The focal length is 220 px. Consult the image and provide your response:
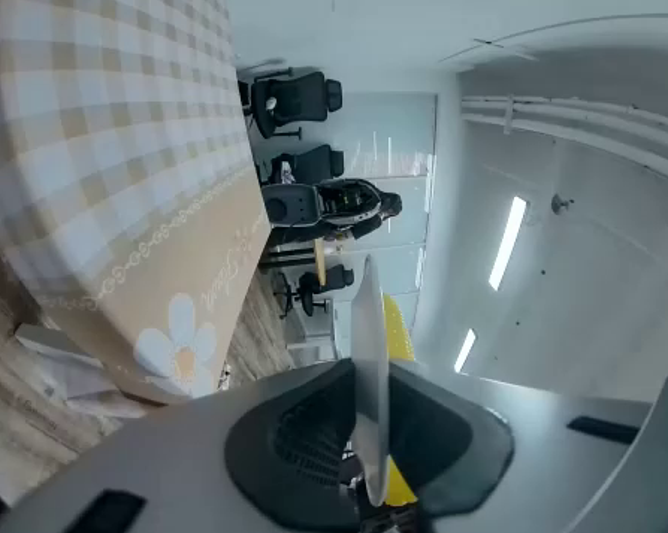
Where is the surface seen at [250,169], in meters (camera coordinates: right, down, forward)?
(-0.255, -0.287, 0.630)

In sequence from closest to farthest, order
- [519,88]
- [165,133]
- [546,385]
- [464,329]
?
[165,133] → [519,88] → [546,385] → [464,329]

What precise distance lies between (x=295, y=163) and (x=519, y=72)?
262.4 centimetres

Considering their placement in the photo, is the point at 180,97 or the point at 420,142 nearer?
the point at 180,97

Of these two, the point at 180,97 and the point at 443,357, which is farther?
the point at 443,357

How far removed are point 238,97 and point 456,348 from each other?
5.42 metres

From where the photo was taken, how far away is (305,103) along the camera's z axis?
1973 millimetres

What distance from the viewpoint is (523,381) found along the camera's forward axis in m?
2.86

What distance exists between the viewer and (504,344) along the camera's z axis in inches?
132.17

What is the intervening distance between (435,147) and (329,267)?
2322 millimetres

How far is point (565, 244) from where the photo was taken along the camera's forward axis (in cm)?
193.6

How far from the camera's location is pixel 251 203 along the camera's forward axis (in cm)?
64.0

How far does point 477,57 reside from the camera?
127.3cm

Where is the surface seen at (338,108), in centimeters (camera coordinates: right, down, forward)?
(1.6, -168.8, 209.7)

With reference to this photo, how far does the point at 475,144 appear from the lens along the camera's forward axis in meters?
2.48

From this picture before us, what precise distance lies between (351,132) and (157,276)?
2744 millimetres

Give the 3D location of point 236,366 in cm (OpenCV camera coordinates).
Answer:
(-80.4, 82.3, 174.3)

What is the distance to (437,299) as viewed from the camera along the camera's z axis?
13.725 ft

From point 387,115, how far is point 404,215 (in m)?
1.40

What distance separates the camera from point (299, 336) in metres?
3.83

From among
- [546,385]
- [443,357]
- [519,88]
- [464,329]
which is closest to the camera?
[519,88]

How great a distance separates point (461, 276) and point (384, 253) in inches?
61.38

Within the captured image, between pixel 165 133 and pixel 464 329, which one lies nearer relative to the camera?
pixel 165 133
